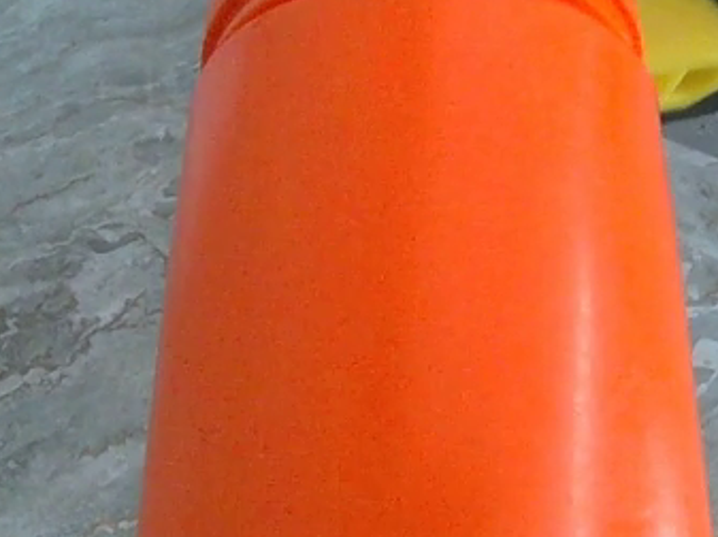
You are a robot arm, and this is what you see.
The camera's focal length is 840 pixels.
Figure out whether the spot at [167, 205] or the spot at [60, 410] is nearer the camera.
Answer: the spot at [60, 410]
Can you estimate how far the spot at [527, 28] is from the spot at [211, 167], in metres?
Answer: 0.030 m
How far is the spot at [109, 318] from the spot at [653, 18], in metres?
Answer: 0.263 m
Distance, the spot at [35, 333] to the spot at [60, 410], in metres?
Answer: 0.043 m
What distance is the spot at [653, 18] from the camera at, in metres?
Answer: 0.162 m
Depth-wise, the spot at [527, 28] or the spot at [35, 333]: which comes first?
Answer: the spot at [527, 28]
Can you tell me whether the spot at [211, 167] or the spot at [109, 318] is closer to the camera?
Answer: the spot at [211, 167]
